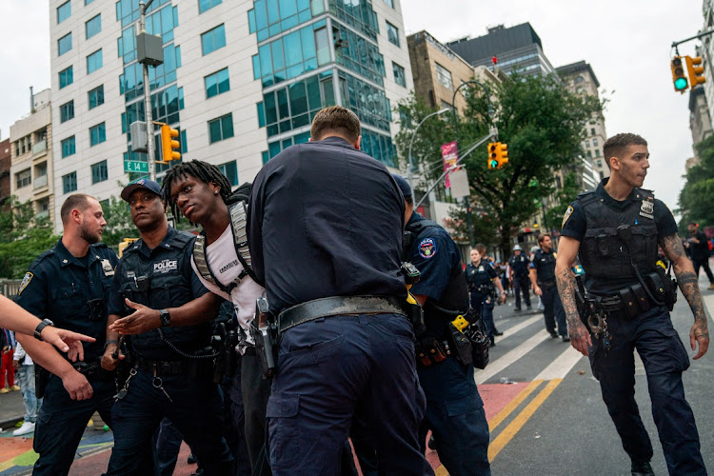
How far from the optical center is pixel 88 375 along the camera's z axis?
3455 millimetres

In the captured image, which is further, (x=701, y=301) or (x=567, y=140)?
(x=567, y=140)

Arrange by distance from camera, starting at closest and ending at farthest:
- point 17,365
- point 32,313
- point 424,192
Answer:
1. point 32,313
2. point 17,365
3. point 424,192

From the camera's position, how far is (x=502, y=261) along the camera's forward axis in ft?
120

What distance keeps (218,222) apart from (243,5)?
3051cm

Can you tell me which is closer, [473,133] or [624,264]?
[624,264]

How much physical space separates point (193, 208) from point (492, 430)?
3.41m

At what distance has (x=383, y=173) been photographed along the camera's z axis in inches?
84.4

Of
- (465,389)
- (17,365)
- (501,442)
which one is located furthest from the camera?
(17,365)

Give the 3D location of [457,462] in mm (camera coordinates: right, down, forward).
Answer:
(514, 1148, 2748)

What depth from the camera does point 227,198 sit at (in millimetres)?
3186

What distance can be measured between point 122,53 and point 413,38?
20.7 metres

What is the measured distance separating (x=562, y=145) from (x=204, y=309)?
108 feet

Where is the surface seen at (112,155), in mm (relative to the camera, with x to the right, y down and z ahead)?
(-15837, -5341, 34812)

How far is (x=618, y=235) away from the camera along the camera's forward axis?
3553 millimetres

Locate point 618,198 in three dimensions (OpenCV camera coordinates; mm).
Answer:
(1799, -272, 3695)

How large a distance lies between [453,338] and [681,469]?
1424mm

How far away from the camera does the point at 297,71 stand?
28.2m

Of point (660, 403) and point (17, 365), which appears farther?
point (17, 365)

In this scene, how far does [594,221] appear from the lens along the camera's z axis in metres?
3.67

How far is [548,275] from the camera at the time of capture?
10.5 m

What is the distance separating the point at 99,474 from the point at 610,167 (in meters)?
4.85

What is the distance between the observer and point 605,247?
141 inches
